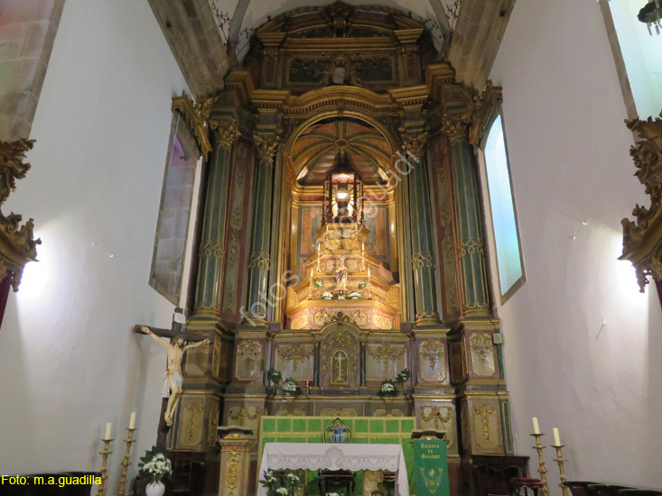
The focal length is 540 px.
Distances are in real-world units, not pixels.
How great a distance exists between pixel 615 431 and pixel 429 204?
23.3ft

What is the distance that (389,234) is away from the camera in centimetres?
1541

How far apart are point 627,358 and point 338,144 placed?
1116 centimetres

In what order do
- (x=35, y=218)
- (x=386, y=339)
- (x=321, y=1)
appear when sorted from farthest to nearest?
(x=321, y=1), (x=386, y=339), (x=35, y=218)

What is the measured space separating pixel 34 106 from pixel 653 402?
20.5 ft

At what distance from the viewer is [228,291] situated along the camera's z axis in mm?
10806

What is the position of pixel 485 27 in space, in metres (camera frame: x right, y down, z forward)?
(2.77, -3.97, 9.66)

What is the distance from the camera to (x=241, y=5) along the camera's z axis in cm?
1208

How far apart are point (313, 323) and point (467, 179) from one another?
466 cm

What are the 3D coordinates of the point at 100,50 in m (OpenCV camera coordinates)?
(-2.87, -2.47, 6.72)

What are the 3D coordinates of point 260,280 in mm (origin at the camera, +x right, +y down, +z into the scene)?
(-1455, 662, 11118)

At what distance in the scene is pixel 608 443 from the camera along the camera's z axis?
17.5 feet

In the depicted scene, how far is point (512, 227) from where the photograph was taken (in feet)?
30.2

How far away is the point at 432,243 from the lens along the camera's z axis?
450 inches

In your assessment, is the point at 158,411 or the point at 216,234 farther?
the point at 216,234

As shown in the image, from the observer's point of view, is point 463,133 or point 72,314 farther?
point 463,133

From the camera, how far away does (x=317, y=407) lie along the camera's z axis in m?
9.99

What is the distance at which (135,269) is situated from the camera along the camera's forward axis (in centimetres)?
768

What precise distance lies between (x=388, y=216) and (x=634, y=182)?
11016 mm

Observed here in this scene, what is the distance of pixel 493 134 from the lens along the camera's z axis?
10.1 metres

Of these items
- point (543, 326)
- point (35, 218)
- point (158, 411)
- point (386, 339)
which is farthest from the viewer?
point (386, 339)

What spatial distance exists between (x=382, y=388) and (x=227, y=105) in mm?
6868

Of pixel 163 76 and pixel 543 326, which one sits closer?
pixel 543 326
